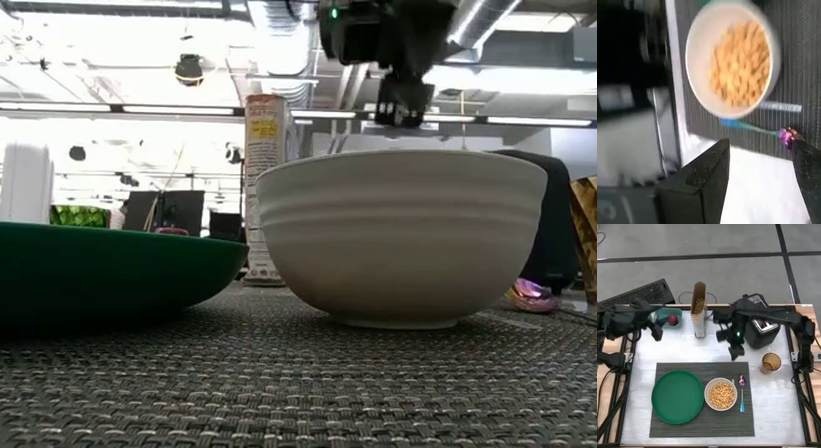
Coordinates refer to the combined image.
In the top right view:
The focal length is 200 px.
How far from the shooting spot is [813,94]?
26.8 cm

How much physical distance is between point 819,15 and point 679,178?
0.279m

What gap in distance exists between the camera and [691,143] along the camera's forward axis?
19.60 inches

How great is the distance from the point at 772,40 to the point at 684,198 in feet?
0.772

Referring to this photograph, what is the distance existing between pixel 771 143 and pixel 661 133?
13.52 inches

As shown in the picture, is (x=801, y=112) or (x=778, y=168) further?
(x=778, y=168)

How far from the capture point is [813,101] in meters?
0.269

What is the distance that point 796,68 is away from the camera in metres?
0.279

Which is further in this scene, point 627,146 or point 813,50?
point 627,146

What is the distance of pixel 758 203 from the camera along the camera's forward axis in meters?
0.385

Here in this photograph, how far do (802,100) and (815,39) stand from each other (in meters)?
0.088

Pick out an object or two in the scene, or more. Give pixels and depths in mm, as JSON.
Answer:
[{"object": "spoon", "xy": [786, 135], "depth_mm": 295}, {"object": "bowl", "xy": [731, 62], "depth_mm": 313}]

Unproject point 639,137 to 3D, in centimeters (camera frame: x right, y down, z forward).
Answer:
(-21.3, 8.0, 67.3)

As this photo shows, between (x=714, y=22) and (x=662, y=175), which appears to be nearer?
(x=714, y=22)

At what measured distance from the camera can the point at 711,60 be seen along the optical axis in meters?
0.346

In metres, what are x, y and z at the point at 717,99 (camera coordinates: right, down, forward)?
(0.015, -0.020, 0.337)

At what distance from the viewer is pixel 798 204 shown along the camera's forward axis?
321 millimetres

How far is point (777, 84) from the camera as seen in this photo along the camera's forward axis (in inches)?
12.03
